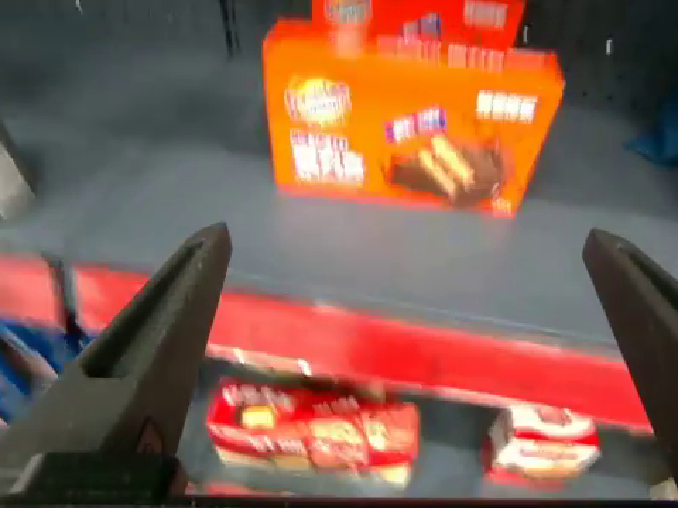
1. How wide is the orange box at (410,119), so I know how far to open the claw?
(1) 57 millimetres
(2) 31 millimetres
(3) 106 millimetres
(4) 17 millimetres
3
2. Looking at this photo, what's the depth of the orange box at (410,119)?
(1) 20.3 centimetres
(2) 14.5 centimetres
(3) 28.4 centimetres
3
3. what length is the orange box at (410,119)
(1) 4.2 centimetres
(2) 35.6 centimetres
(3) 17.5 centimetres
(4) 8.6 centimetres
3
